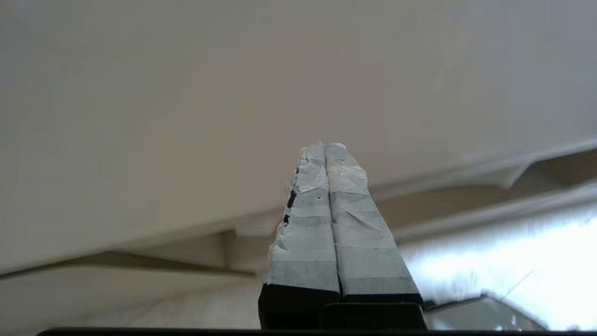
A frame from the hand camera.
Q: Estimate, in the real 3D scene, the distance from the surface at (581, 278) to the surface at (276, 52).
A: around 41.0 inches
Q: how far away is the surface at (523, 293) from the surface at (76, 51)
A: around 42.0 inches
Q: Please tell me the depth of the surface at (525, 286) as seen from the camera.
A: around 32.1 inches
